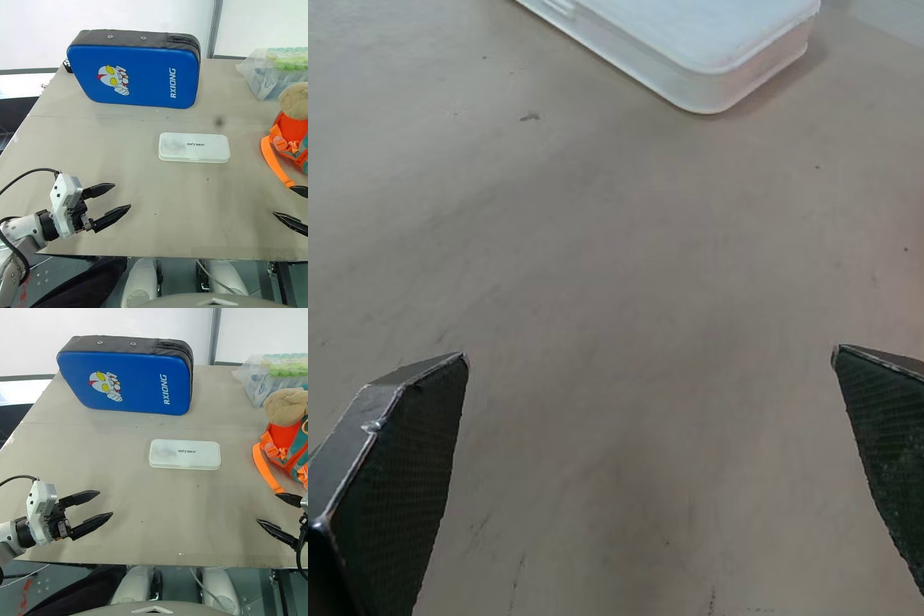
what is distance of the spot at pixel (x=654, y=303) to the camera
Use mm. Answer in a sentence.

The camera sees the spot at pixel (x=654, y=303) at a depth of 164 millimeters.

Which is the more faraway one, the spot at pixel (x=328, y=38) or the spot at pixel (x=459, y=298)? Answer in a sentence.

Between the spot at pixel (x=328, y=38) and the spot at pixel (x=459, y=298), the object deeper in the scene is the spot at pixel (x=328, y=38).

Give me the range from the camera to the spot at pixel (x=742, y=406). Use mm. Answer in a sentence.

The z-distance from the camera to the spot at pixel (x=742, y=406) is 147 millimeters.

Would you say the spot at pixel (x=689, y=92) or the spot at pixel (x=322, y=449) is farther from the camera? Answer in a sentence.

Checking the spot at pixel (x=689, y=92) against the spot at pixel (x=322, y=449), the farther from the camera turns out to be the spot at pixel (x=689, y=92).

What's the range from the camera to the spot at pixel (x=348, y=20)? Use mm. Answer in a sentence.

In camera coordinates, the spot at pixel (x=348, y=20) has a depth of 236 millimeters.

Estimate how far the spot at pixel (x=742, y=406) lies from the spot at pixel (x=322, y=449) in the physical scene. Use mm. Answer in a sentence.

The estimated distance from the spot at pixel (x=742, y=406) to the spot at pixel (x=322, y=449) is 111 millimeters.

